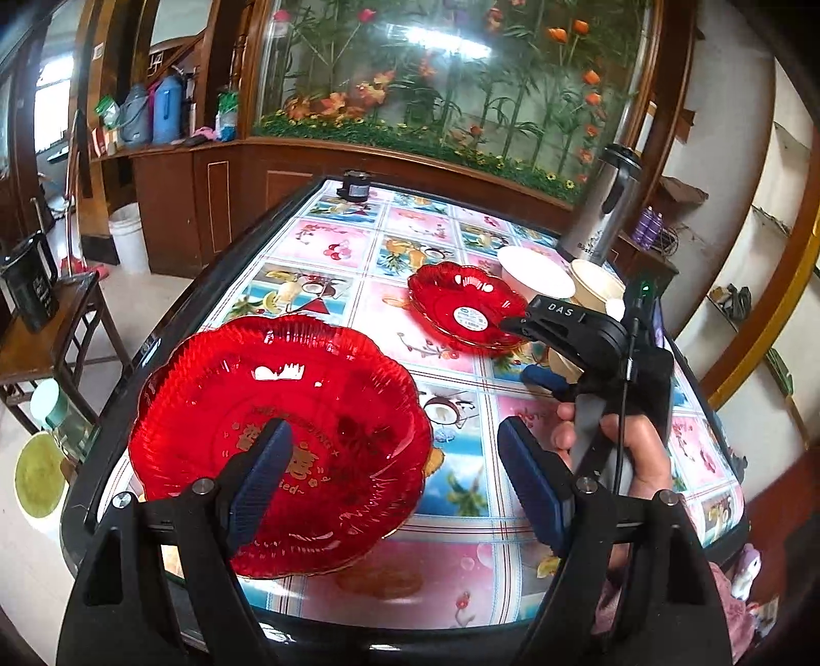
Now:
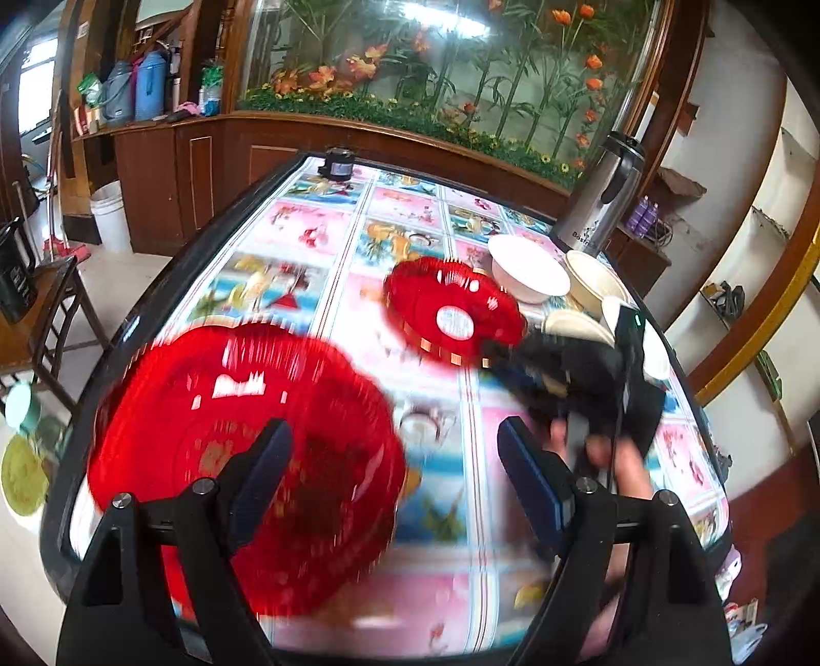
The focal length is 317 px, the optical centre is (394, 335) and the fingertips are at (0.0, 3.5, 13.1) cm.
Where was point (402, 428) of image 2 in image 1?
[426, 411]
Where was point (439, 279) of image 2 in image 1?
[457, 281]
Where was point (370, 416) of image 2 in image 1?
[398, 394]
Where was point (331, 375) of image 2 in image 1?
[362, 361]
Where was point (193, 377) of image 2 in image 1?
[234, 363]
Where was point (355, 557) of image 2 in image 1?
[378, 530]
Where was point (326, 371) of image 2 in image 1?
[358, 357]
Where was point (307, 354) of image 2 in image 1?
[340, 342]
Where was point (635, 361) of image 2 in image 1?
[639, 331]
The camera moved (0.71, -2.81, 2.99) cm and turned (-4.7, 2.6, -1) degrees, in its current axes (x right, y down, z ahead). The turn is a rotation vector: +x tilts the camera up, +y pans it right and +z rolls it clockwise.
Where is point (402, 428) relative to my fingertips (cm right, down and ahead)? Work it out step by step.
Same point in image 1: (426, 411)
Lens distortion: small
With the camera's turn undone = (426, 411) rotated by (4.7, -2.6, 1) degrees = (410, 384)
Parallax in y = 384 − 428 = -44 px
Pixels from centre = 384 − 335 = 49 px
Depth = (focal length × move down − pixels from centre × move ahead) / parallax = (317 × (-2.81) − 49 × 2.99) / (-44) = (-890.77 − 146.51) / (-44) = -1037.28 / (-44) = 23.6 cm
Right of the camera ≈ 0.6 cm
Down from the camera ≈ 7.1 cm
From the fingertips = (right, down, depth) − fingertips = (0.6, 7.1, 23.6) − (0.0, 3.5, 13.1) = (0.6, 3.6, 10.5) cm
Between the fingers? no
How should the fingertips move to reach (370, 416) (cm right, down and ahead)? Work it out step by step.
Same point in image 1: (398, 394)
Lens distortion: small
With the camera's turn undone = (398, 394) rotated by (4.7, -2.6, 1) degrees = (383, 367)
Parallax in y = 367 − 416 = -49 px
Pixels from centre = 367 − 335 = 32 px
Depth = (focal length × move down − pixels from centre × move ahead) / parallax = (317 × (-2.81) − 32 × 2.99) / (-49) = (-890.77 − 95.68) / (-49) = -986.45 / (-49) = 20.1 cm
Right of the camera = (x − centre x) × depth / focal length = (370 − 394) × 20.1 / 317 = -1.5 cm
Down from the camera = (y − centre y) × depth / focal length = (416 − 335) × 20.1 / 317 = 5.1 cm
From the fingertips = (right, down, depth) − fingertips = (-1.5, 5.1, 20.1) − (0.0, 3.5, 13.1) = (-1.5, 1.6, 7.0) cm
Between the fingers? no
